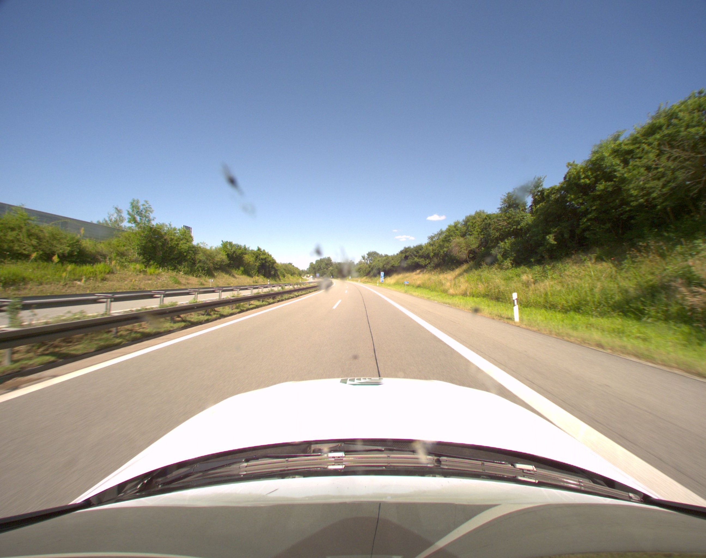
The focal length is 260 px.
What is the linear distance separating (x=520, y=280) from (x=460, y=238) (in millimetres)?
17796

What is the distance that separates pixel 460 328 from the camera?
25.9 ft

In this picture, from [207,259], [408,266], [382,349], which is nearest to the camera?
[382,349]

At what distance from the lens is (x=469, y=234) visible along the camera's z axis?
98.8 ft

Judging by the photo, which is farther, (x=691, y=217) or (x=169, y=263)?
(x=169, y=263)

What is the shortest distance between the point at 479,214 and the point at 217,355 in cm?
3400

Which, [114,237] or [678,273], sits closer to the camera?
[678,273]

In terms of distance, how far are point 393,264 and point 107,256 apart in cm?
5600

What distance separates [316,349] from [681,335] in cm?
934

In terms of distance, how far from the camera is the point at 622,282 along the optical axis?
9.71 metres

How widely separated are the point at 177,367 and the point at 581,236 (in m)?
21.7

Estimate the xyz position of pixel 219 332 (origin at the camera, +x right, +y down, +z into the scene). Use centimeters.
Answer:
(-434, 171, 830)

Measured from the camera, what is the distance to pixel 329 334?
753 centimetres

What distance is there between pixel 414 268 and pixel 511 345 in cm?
5481

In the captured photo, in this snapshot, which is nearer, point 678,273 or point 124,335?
point 124,335

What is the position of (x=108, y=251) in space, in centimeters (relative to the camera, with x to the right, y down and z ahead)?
(-2705, -274, 2864)

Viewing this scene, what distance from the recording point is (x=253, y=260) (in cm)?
6441

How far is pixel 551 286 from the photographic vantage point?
13.0m

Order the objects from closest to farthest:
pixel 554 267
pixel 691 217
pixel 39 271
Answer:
pixel 691 217
pixel 554 267
pixel 39 271

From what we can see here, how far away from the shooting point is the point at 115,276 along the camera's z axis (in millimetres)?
26254

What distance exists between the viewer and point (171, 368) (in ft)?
15.9

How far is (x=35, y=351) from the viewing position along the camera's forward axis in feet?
17.5

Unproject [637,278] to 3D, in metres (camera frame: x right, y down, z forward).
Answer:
(9.98, 0.02, 9.43)
